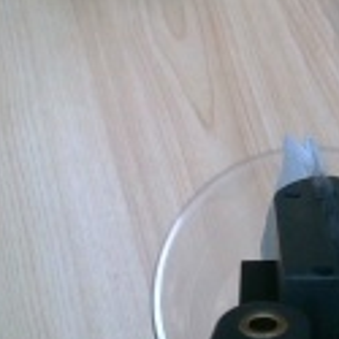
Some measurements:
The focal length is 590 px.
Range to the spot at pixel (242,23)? 26.8 cm
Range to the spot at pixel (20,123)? 27.0 cm
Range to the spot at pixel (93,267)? 23.7 cm
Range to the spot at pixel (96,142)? 25.9 cm
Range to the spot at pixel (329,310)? 8.0 cm
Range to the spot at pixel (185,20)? 27.5 cm
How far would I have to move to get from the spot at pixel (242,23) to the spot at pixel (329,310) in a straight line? 20.8 cm
